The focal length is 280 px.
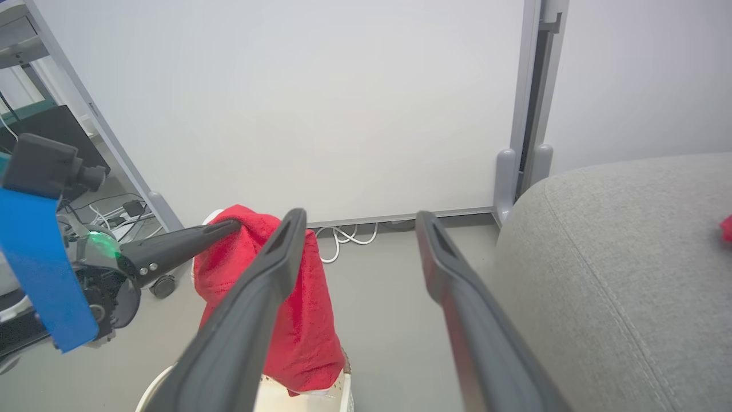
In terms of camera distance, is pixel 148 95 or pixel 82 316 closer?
pixel 82 316

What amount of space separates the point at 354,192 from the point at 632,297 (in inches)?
23.26

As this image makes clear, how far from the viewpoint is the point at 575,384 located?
0.223 m

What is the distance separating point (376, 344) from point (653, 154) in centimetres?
75.7

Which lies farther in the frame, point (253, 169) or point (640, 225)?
point (253, 169)

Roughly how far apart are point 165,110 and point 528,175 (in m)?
0.877

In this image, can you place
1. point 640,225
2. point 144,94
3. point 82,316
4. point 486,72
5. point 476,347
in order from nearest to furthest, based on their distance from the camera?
1. point 476,347
2. point 82,316
3. point 640,225
4. point 486,72
5. point 144,94

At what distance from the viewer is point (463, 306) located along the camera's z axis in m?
0.069

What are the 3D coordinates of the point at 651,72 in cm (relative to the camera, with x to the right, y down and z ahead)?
(56.1, -25.5, 50.8)

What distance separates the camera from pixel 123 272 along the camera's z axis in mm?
162

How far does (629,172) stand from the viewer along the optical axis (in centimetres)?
31.9

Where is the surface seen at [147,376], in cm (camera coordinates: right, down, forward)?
(-47.6, 38.3, 59.5)

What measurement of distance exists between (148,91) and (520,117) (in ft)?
2.725

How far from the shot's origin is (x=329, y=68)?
56.4cm

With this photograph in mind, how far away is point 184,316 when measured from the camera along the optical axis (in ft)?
2.361

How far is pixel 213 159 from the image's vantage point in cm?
71.6

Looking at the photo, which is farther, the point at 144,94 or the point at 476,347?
the point at 144,94

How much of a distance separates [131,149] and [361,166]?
23.99 inches

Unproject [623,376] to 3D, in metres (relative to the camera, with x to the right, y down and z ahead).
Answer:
(0.185, 0.122, 0.185)

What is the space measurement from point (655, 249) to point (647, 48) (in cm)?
50.3

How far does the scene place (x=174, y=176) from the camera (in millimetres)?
759

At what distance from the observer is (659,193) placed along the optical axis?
27.3cm

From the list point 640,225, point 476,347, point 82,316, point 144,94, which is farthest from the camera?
point 144,94
